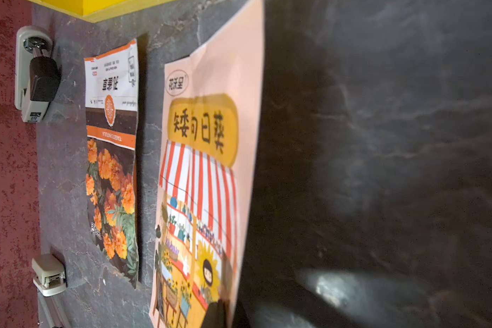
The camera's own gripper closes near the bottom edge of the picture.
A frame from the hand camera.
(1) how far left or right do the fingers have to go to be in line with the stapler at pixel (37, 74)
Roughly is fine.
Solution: 231 mm left, roughly.
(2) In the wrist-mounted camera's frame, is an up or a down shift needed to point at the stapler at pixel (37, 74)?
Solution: Move the hand up.
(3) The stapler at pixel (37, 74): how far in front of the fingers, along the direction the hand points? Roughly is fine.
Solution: About 252 mm along the axis.
